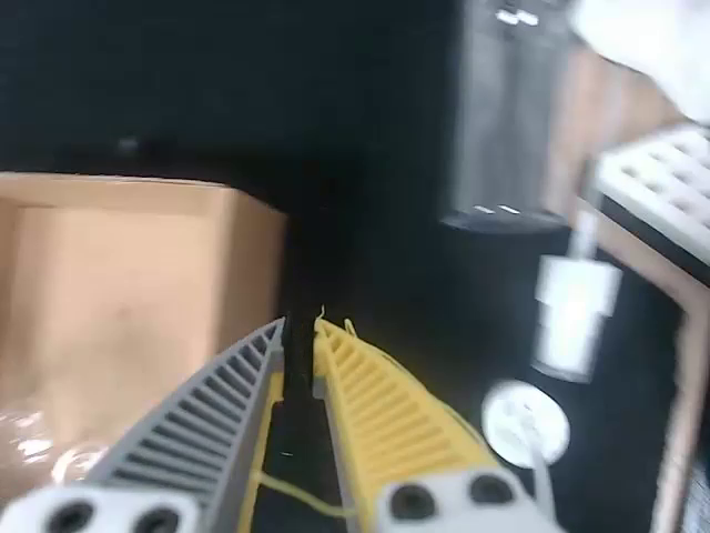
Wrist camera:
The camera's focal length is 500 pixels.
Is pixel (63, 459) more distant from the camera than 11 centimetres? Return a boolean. True
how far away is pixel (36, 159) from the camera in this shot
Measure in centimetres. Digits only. 28.9
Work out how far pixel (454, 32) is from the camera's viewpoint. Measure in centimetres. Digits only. 22.2
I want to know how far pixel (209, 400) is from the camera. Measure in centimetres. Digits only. 10.0
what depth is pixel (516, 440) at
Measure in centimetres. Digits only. 19.1
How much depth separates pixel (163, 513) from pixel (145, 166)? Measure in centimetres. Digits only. 19.3
